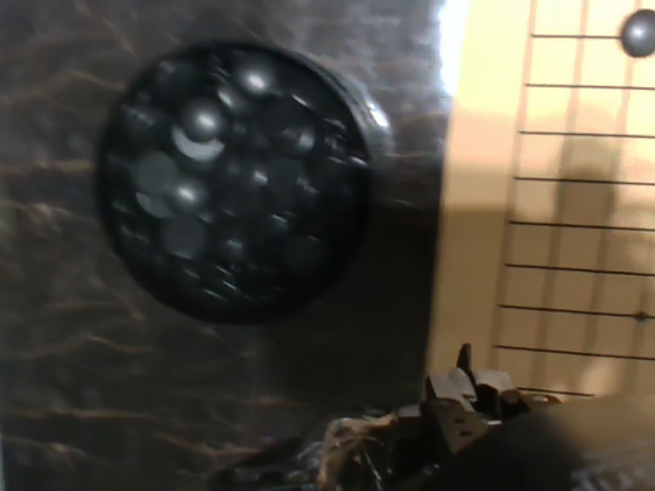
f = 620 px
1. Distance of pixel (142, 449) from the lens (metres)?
0.374 metres
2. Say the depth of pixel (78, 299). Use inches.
14.2 inches
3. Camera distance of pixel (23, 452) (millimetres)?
388 millimetres
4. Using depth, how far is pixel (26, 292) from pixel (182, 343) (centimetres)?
9.4 centimetres
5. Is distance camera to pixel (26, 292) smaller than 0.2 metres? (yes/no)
No
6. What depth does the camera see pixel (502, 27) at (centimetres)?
29.3 centimetres
